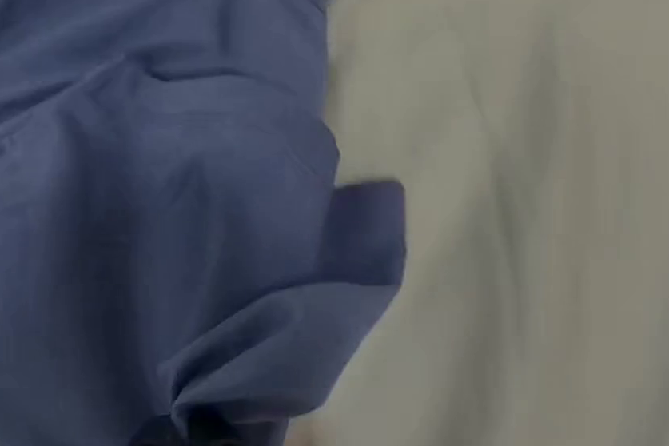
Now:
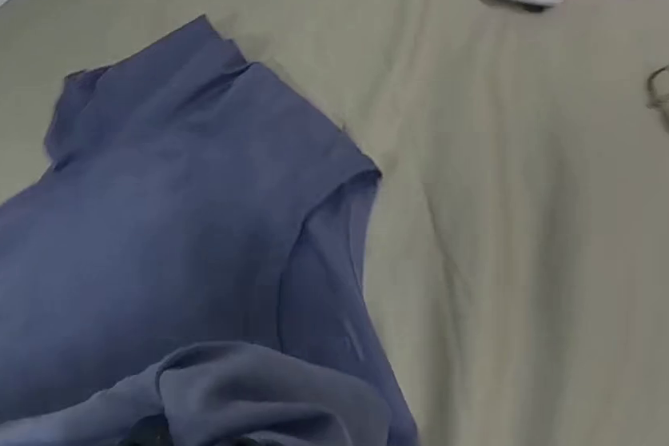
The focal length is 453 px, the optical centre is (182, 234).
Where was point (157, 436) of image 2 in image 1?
on the gripper
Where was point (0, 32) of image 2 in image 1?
out of view
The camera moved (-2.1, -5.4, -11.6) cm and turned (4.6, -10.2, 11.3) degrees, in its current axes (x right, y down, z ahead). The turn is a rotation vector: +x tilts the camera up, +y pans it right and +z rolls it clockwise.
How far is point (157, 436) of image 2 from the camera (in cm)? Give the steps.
In image 1: it moves with the camera, so can't triangulate
Depth by eye: about 9.7 cm
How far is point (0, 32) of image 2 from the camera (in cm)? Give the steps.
In image 1: out of view, so can't triangulate
Depth by eye: about 78.1 cm
